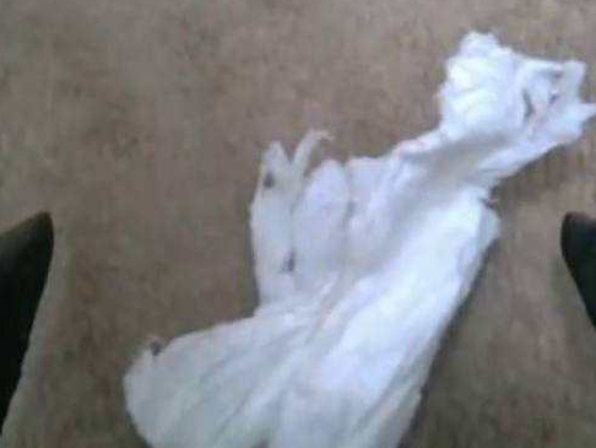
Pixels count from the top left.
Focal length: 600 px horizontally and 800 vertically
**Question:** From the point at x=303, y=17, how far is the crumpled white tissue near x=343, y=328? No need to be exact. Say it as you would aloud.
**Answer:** Seven centimetres

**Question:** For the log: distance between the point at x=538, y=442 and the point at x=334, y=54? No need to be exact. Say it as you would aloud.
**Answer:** Eight centimetres

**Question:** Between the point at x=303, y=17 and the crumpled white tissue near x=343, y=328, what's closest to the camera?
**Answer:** The crumpled white tissue near x=343, y=328

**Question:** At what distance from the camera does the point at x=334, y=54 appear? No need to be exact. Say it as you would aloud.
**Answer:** Sixteen centimetres

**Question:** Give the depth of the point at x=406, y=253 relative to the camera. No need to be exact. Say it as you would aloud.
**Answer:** Twelve centimetres

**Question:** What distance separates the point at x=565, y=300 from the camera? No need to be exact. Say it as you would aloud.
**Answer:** Fourteen centimetres

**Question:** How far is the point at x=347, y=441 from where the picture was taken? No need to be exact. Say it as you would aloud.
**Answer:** Eleven centimetres

